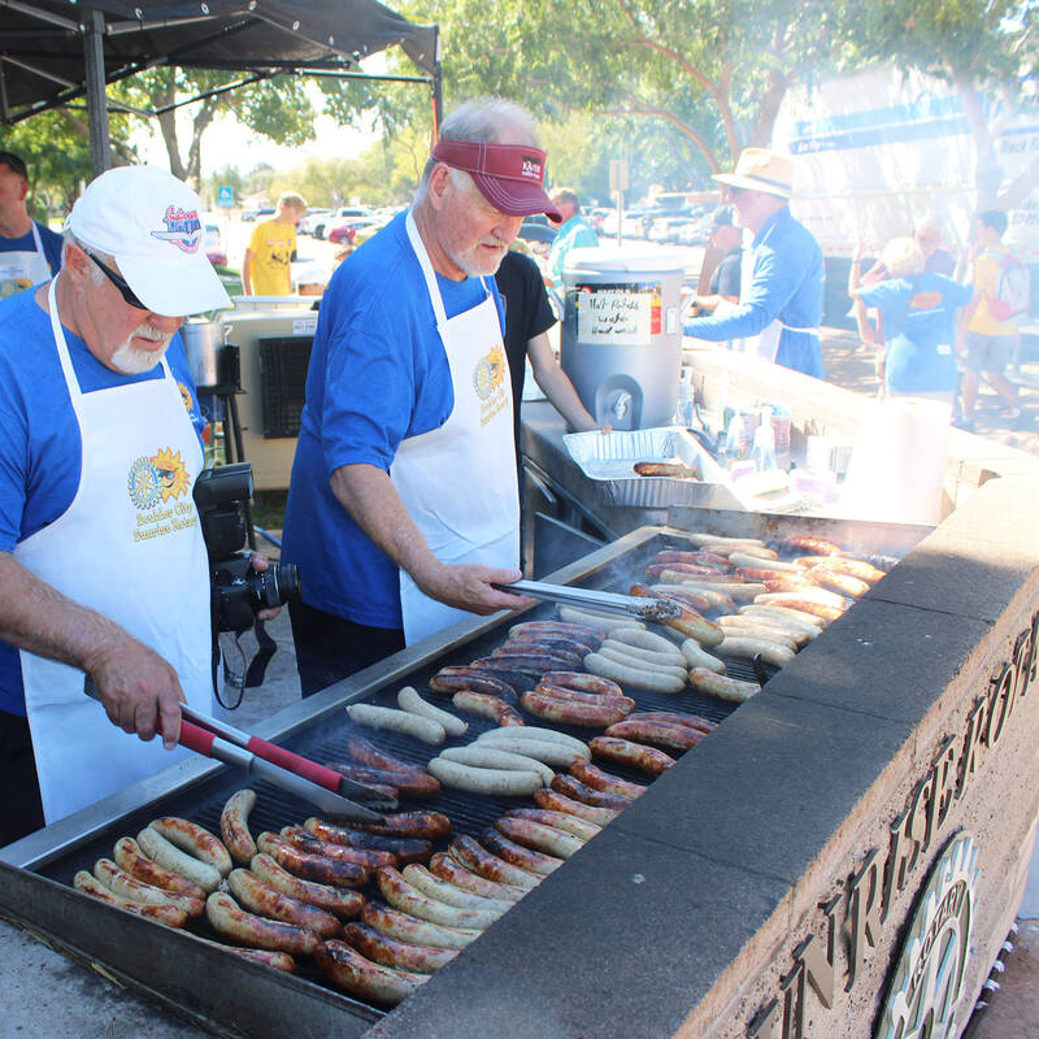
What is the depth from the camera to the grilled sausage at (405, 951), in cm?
161.7
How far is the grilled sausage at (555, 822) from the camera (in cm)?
197.2
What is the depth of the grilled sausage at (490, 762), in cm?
219.1
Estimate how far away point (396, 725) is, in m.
2.398
